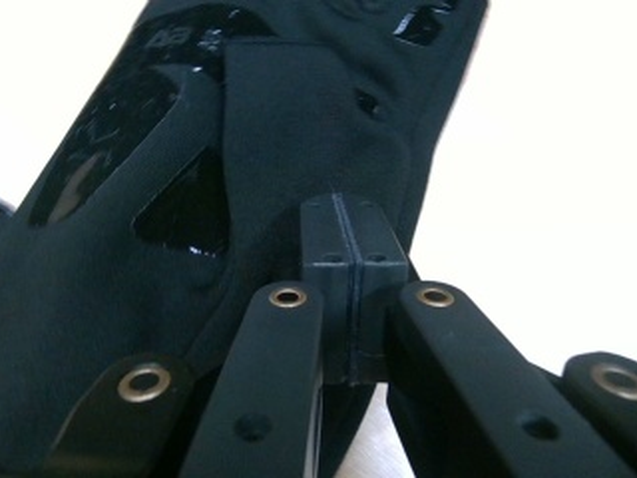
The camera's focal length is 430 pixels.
depth reading for the spot at pixel (287, 319)	3 inches.
d(the spot at pixel (470, 323), the spot at pixel (315, 297))	1 inch.
depth to the spot at pixel (315, 297)	3 inches.
range to the spot at pixel (122, 381)	2 inches.
closest to lens, the spot at pixel (325, 277) or the spot at pixel (576, 393)	The spot at pixel (576, 393).
